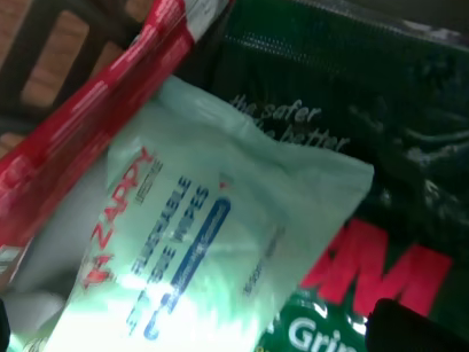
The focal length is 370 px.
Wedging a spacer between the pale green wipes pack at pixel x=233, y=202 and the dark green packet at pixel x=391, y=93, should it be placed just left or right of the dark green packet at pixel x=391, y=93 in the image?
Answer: left
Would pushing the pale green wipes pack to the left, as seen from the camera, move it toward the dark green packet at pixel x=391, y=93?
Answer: no
